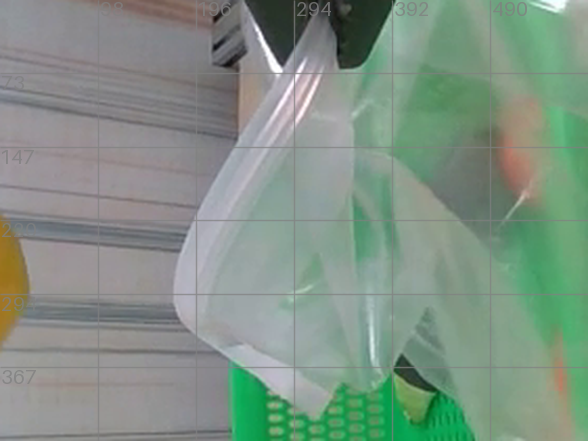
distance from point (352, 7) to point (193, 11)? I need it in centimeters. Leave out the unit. 77.1
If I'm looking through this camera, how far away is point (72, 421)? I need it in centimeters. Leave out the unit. 69.8
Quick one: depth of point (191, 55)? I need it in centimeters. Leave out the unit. 81.2
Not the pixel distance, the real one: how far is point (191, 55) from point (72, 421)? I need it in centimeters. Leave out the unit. 36.1
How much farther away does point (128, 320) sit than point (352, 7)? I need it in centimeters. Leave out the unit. 65.8
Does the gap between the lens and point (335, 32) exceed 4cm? yes
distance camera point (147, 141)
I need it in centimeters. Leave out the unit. 77.6
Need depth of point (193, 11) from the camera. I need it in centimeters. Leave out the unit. 82.2
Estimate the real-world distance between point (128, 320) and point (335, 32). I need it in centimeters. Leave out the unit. 67.6
